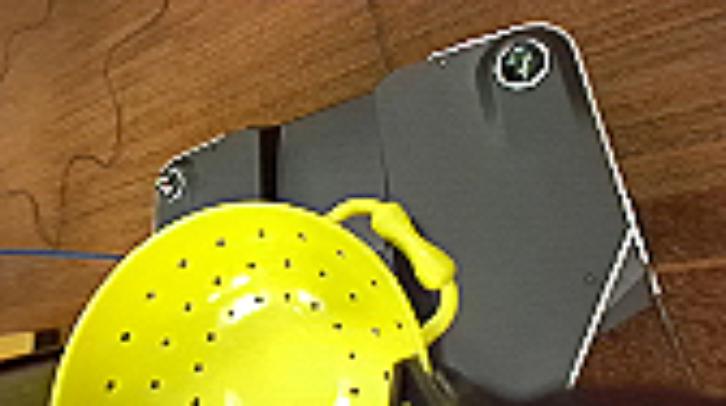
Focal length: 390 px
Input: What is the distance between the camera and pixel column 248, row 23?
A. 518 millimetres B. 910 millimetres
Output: B
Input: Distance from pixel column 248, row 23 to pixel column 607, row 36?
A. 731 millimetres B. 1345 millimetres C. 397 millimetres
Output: A
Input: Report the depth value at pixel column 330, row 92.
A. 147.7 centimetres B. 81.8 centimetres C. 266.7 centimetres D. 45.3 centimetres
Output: B
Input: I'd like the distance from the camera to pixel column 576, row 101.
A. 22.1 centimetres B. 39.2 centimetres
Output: B
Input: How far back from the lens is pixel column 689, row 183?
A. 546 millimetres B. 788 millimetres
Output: A
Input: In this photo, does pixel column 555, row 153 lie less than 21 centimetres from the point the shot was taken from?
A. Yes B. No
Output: B
